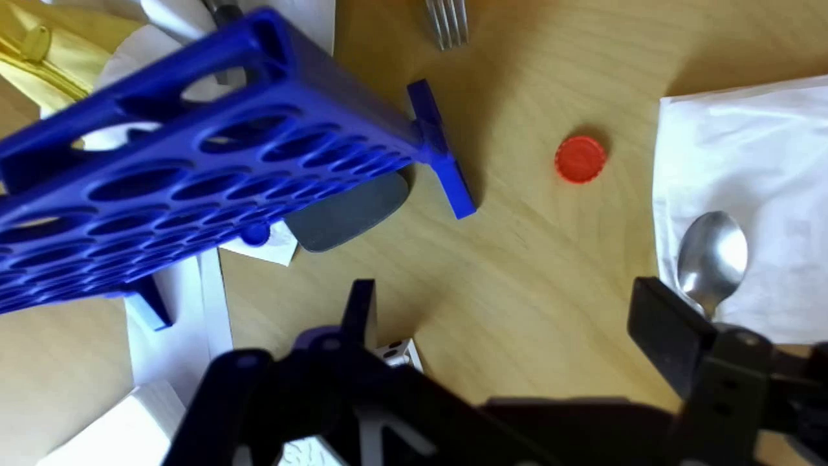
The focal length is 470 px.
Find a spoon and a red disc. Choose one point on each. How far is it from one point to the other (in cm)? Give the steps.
Spoon: pixel (713, 255), depth ≈ 29.5 cm
Red disc: pixel (579, 158), depth ≈ 32.0 cm
Difference in the image plane ≈ 9.8 cm
Depth difference = 32.0 − 29.5 = 2.5 cm
Total distance = √(difference in the image plane² + depth difference²) = √(9.8² + 2.5²) = 10.1 cm
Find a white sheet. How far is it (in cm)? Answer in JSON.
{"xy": [750, 155], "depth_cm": 29.5}
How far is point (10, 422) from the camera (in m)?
0.433
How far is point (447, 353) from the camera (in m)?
0.359
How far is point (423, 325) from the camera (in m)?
0.361
